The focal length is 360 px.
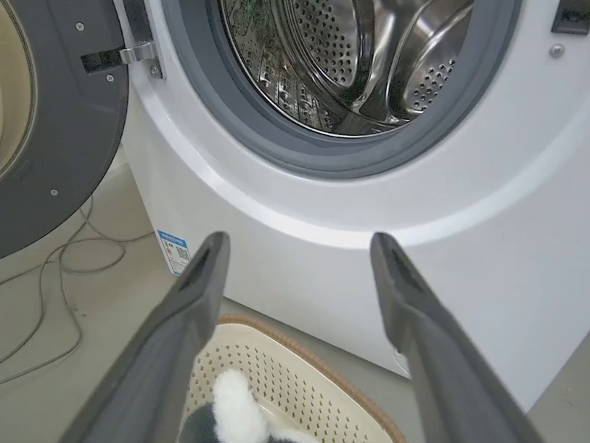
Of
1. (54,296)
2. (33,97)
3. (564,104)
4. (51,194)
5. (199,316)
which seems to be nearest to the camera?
(199,316)

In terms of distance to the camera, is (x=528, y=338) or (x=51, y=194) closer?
(x=528, y=338)

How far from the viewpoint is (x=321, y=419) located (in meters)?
0.408

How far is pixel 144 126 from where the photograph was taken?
48.0 cm

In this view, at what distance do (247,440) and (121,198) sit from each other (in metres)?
0.839

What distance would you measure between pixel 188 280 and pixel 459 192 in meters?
0.302

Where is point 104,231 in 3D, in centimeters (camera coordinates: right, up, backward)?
(-47.8, -2.4, -89.2)

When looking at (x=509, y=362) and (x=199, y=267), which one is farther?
(x=509, y=362)

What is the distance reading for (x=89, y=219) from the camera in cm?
93.3

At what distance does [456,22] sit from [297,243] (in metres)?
0.445

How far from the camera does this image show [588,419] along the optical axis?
0.473 m

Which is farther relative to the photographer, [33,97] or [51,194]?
[51,194]

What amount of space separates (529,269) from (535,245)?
0.027 metres

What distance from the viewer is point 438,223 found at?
35.3 centimetres

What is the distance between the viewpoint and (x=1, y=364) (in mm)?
595

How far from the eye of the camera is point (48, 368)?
0.583 m

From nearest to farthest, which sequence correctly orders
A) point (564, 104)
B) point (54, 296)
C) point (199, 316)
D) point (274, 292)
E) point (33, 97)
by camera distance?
point (199, 316)
point (564, 104)
point (33, 97)
point (274, 292)
point (54, 296)

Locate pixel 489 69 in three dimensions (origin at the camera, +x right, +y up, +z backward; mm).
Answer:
(145, 114, -265)

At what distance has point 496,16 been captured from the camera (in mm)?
245

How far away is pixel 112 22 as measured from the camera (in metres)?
0.378

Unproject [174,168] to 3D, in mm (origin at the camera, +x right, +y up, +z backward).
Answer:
(-168, 75, -499)

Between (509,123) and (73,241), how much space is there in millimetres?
929

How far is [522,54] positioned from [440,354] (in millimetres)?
267
